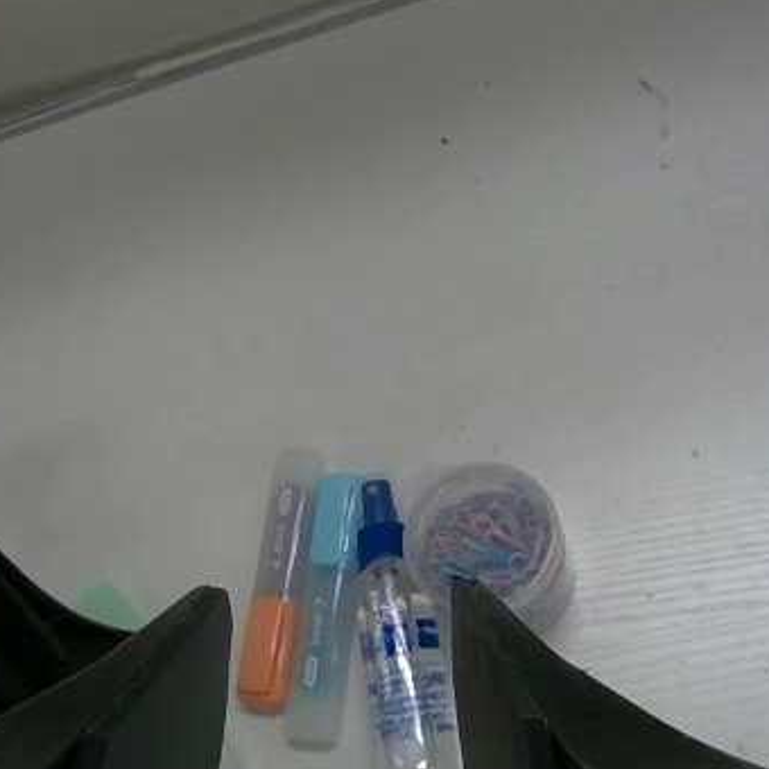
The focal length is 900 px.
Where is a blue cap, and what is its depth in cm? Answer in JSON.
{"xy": [333, 530], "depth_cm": 39.0}
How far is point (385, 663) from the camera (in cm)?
35.2
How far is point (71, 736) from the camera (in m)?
0.084
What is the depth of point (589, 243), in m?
0.426
